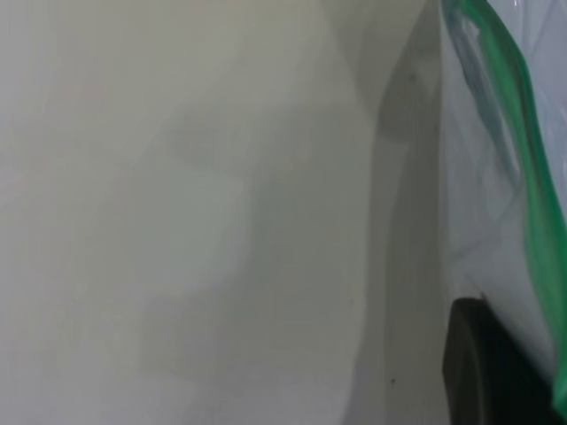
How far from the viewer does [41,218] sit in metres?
0.226

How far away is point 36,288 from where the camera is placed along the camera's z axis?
21.3 cm

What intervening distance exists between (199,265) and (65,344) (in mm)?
57

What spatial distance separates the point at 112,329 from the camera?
0.208m

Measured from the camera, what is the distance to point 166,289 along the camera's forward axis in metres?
0.215

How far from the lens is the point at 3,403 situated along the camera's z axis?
0.195 meters

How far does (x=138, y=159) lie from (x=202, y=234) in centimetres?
4.6

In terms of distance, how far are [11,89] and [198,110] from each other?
3.39 inches

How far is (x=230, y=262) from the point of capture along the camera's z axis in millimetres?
221

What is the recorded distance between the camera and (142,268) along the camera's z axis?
0.718ft

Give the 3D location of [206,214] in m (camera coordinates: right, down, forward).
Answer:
(-0.035, -0.002, 0.230)

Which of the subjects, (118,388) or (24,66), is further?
(24,66)

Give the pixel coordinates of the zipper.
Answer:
(539, 196)

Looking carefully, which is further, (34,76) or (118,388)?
(34,76)

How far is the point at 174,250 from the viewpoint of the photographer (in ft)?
0.731

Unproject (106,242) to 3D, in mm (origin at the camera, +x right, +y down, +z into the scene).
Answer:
(-75, 10, 223)
